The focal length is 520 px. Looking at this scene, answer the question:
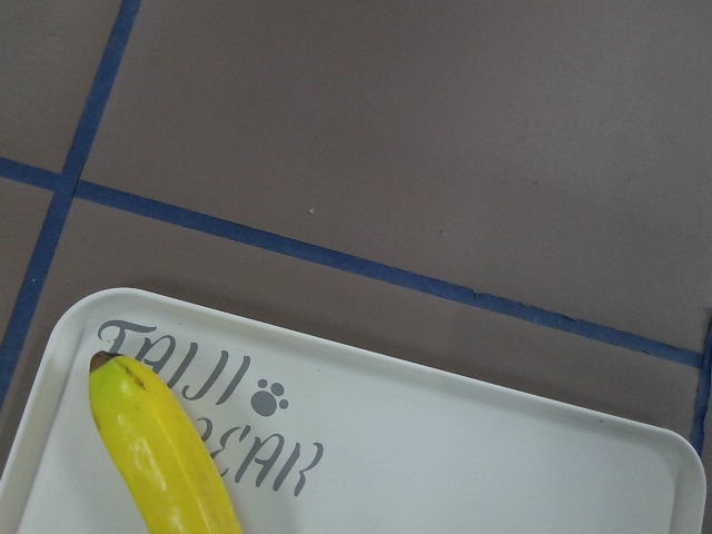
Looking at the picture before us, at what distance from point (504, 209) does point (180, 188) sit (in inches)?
7.55

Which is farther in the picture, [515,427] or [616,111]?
[616,111]

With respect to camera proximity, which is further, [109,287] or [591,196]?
[591,196]

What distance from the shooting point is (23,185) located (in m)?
0.270

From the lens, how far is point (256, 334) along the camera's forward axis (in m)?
0.280

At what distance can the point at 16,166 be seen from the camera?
27.0 centimetres

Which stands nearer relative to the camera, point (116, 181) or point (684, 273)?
point (116, 181)

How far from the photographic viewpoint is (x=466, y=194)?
0.317m

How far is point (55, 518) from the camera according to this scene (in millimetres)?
253

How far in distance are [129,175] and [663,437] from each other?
349mm

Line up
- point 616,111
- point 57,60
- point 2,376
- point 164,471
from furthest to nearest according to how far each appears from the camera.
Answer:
point 616,111, point 57,60, point 2,376, point 164,471

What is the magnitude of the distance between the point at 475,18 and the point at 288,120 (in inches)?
5.56

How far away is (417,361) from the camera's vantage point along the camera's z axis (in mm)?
299

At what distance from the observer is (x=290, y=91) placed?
303 millimetres

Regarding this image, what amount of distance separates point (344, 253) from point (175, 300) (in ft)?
0.313

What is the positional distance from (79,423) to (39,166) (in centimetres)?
13.6

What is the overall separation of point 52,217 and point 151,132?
0.068 m

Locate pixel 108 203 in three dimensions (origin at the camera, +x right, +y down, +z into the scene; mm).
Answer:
(-133, -36, 277)

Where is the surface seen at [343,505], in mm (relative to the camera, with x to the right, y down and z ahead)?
(-7, 128, 280)

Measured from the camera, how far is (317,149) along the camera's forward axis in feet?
0.992

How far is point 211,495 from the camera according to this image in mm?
239

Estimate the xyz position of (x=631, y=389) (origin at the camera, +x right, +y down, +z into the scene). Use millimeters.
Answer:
(172, 75, 323)

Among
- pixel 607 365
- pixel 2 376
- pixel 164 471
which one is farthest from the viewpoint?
pixel 607 365
